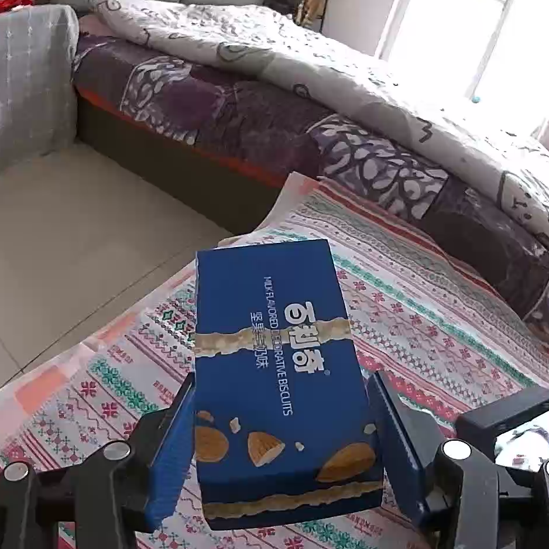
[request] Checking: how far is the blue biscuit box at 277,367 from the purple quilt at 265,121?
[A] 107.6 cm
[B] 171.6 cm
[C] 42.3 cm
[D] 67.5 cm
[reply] [D]
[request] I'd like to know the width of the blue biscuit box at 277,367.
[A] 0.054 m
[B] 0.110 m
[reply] [A]
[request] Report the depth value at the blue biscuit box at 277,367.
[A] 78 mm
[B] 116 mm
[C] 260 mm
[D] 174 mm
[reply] [B]
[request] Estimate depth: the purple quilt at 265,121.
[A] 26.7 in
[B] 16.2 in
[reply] [A]
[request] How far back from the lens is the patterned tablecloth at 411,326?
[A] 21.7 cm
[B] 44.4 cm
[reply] [B]
